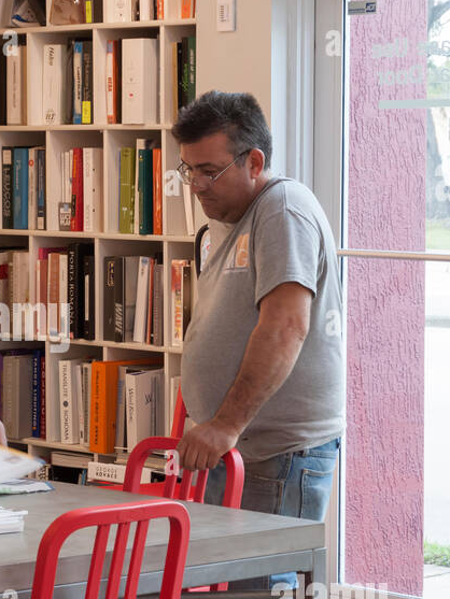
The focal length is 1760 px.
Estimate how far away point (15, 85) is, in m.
7.133
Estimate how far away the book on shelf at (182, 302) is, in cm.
647.1
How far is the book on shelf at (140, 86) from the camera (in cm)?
658.6
